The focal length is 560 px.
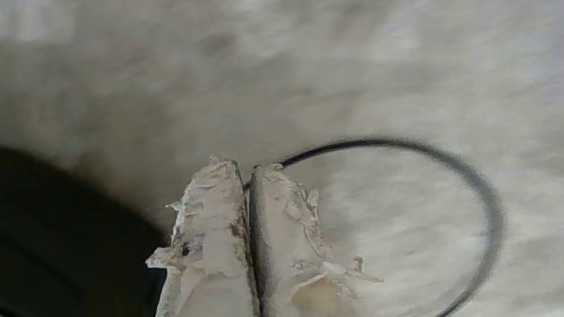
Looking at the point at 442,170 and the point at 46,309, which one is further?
the point at 442,170

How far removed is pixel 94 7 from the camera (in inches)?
16.95

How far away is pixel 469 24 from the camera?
43.8 cm

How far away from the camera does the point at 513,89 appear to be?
1.524 ft

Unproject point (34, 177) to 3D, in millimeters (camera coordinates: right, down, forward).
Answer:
(-204, 15, 438)

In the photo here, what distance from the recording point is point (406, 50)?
17.62 inches

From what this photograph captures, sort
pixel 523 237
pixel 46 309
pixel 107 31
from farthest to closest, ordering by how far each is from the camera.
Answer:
pixel 523 237 → pixel 107 31 → pixel 46 309

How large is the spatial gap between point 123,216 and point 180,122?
0.095m

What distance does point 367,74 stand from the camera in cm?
45.8

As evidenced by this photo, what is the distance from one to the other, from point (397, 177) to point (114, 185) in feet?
0.848

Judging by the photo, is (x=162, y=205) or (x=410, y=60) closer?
(x=410, y=60)

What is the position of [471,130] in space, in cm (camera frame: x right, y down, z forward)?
(15.0, -2.1, 48.4)

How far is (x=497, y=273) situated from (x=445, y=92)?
212 millimetres

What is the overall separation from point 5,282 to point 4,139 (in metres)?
0.241

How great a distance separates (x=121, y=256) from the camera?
39.5cm

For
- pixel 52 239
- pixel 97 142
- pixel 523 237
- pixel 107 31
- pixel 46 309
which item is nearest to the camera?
pixel 46 309

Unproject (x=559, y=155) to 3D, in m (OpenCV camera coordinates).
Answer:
(0.224, 0.000, 0.496)

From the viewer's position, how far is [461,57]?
0.450m

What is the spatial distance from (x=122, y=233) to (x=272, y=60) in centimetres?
18.2

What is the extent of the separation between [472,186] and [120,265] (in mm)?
311

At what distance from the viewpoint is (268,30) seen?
1.441 feet

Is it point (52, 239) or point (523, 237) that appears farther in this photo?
point (523, 237)

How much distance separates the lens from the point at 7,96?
47.0 cm
